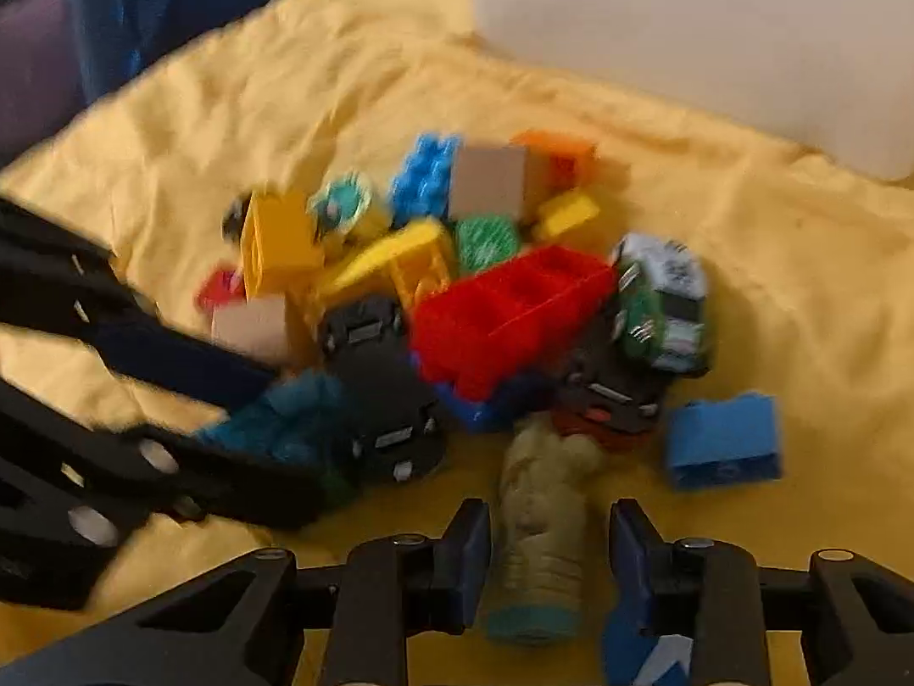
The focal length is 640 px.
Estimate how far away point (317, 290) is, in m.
0.192
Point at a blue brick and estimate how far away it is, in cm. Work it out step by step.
Pixel: (722, 442)
Endpoints: (663, 452), (780, 433)
Apparent size = sqrt((780 - 663)^2 + (452 - 433)^2) = 119 px
True size: about 3.2 cm
Distance from the camera = focal length * true size / apparent size = 640 * 3.2 / 119 = 17.2 cm
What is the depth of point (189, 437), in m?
0.119
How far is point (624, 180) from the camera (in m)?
0.241
